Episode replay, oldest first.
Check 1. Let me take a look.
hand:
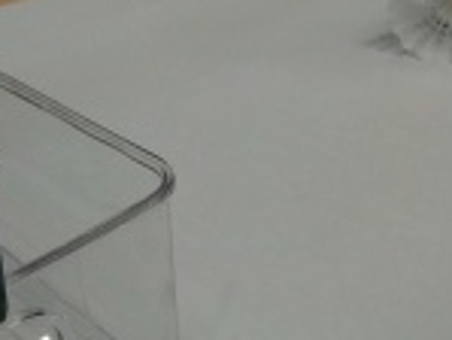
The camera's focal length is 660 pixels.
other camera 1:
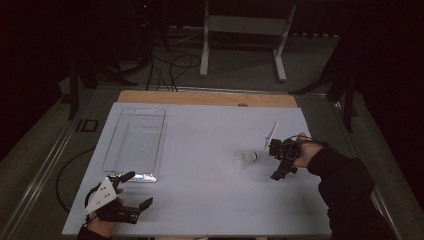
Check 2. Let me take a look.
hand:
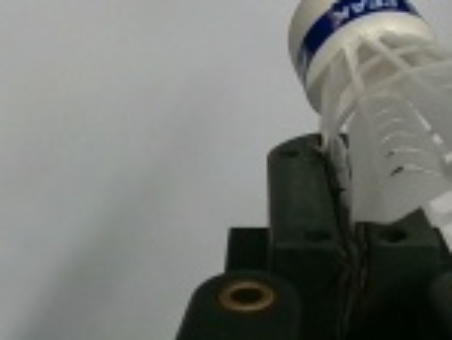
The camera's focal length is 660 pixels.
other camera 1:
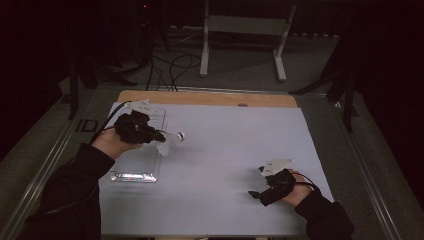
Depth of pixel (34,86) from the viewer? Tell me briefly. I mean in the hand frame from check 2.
Roughly 32.6 centimeters.
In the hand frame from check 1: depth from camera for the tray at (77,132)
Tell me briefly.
Roughly 15.9 centimeters.
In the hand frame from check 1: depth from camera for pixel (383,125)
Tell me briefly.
Approximately 31.8 centimeters.
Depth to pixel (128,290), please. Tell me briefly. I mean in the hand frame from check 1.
The camera is 13.6 centimeters from pixel (128,290).
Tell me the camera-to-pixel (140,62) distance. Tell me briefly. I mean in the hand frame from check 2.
33.4 centimeters, roughly.
